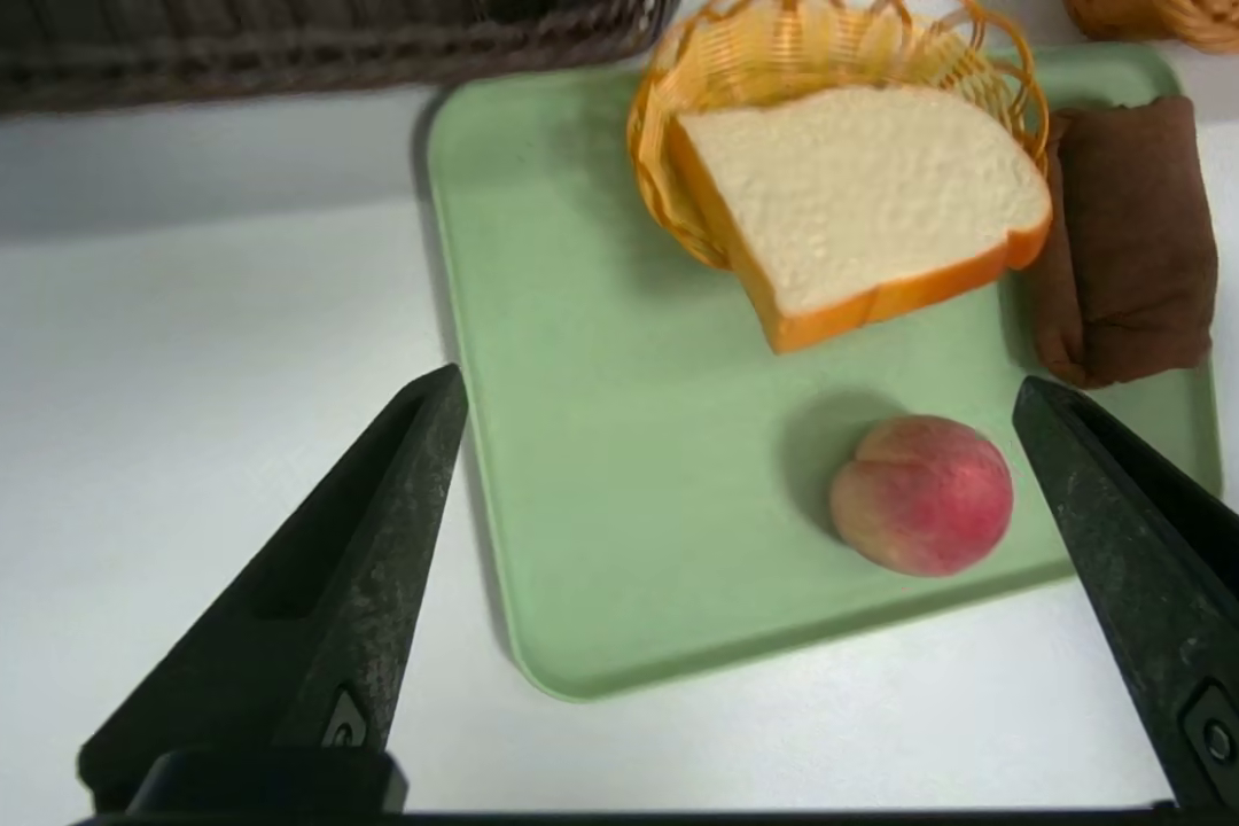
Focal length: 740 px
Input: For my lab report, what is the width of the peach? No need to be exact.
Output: 68 mm
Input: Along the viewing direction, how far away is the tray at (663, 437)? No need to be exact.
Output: 338 mm
